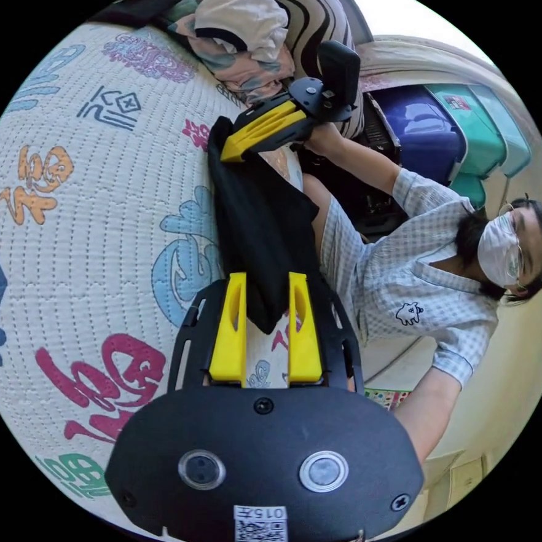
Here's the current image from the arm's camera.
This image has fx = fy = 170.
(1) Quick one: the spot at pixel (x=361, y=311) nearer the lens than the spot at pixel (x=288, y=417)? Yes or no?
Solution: No
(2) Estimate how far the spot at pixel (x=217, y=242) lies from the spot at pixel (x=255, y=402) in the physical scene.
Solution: About 7.4 in, straight-line.
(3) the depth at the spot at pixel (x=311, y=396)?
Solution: Close to 1.9 in.
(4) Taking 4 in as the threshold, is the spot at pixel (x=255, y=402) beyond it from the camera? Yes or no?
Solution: No
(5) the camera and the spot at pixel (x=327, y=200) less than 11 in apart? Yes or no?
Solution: No
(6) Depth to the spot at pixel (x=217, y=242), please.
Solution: The depth is 8.1 in.
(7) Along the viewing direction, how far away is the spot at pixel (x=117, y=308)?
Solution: Close to 4.2 in.
